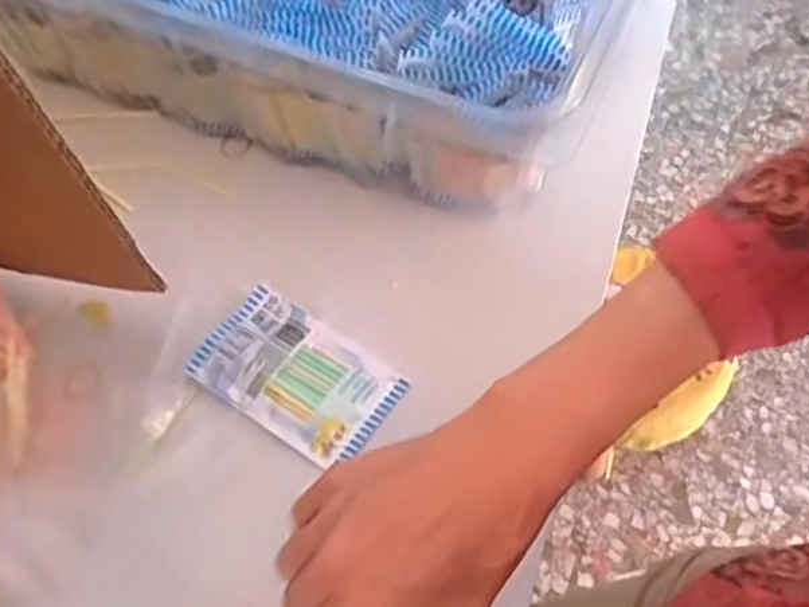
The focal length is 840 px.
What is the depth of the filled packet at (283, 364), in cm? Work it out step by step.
Endpoints: (218, 324), (375, 432)
True span ≈ 10.3 cm
Span in the image = √((375 − 218)² + (432 − 324)²) = 191 px
Depth = focal length × true span ÷ span in the image = 840 × 10.3 ÷ 191 = 45.3 cm
